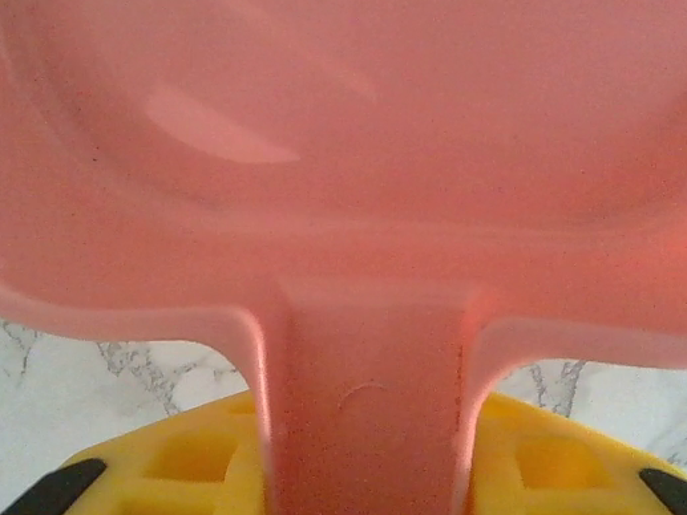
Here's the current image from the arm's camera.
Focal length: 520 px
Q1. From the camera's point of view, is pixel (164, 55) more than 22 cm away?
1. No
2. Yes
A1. 1.

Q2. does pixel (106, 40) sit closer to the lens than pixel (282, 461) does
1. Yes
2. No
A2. 2.

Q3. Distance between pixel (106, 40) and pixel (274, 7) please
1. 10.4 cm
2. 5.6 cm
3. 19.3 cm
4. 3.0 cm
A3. 4.

